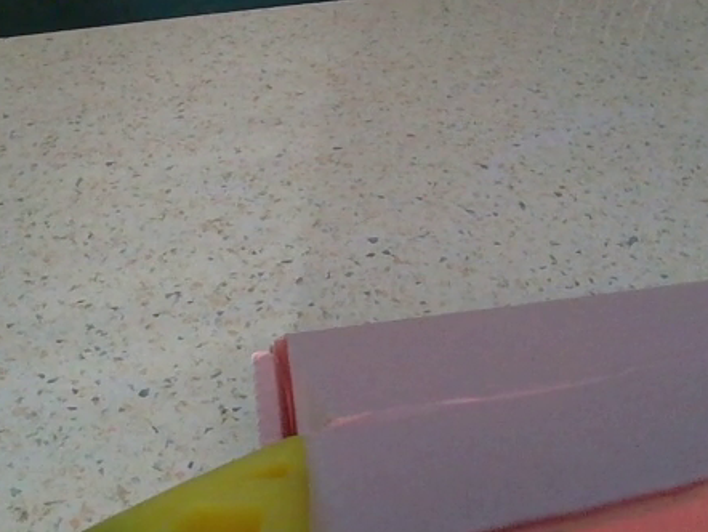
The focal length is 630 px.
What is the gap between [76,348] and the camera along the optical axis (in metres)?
0.21

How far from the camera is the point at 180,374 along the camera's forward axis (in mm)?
208

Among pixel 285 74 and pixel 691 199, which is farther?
pixel 285 74

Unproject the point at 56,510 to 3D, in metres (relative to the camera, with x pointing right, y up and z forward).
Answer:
(-0.084, -0.069, 0.172)

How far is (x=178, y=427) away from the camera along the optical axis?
7.63 inches

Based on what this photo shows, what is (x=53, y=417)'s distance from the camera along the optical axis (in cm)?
19.3

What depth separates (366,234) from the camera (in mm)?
264

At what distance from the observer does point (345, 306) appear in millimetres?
234

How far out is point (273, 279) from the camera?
0.24m

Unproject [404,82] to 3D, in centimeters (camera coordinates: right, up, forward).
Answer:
(2.9, 10.7, 36.2)

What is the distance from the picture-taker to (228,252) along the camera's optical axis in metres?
0.25

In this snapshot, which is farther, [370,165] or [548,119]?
[548,119]

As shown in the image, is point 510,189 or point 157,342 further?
point 510,189

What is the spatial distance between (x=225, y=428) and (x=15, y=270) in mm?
115

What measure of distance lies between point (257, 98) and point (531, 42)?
0.19 meters

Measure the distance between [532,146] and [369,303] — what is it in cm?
13.9

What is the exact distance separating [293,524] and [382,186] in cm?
23.2
